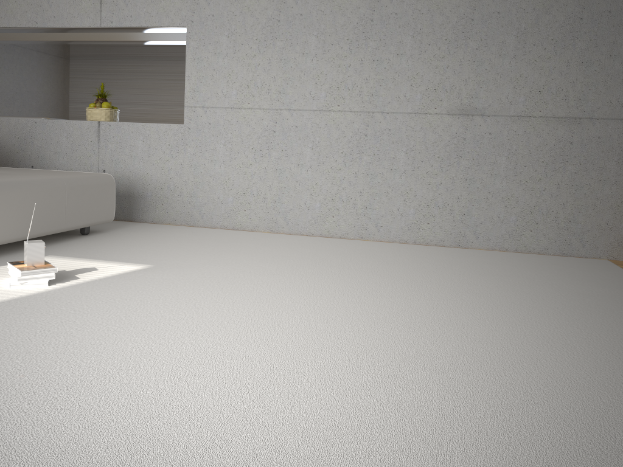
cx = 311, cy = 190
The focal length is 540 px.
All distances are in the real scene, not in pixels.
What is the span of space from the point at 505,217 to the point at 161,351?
351 centimetres

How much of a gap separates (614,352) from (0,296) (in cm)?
292

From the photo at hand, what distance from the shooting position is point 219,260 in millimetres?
3827

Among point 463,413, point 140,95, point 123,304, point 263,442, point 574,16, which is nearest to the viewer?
point 263,442

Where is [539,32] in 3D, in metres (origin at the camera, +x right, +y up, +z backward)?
(1.94, 1.34, -4.57)

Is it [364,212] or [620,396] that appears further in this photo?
[364,212]

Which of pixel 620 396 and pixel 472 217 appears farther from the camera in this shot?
pixel 472 217

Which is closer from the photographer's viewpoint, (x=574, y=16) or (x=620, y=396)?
(x=620, y=396)

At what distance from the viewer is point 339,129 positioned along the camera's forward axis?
4993 mm

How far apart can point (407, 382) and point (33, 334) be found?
1.53 metres

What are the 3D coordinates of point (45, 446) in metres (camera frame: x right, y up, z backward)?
(-0.70, -0.68, -1.42)

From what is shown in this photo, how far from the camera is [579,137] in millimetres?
4555

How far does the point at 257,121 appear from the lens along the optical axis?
5.16 meters

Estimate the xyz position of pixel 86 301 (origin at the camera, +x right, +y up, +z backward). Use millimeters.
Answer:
(-1133, -560, -2703)

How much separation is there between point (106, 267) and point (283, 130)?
223cm

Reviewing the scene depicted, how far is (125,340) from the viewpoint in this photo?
7.23 ft

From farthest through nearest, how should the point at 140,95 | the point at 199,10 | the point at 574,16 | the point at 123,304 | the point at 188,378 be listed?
the point at 140,95, the point at 199,10, the point at 574,16, the point at 123,304, the point at 188,378

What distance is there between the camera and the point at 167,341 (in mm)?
2212

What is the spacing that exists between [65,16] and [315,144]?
9.67 feet

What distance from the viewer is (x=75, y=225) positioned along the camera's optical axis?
170 inches

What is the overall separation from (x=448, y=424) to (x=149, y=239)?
11.2ft

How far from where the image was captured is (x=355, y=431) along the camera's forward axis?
5.14 feet

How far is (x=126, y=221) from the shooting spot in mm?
5528
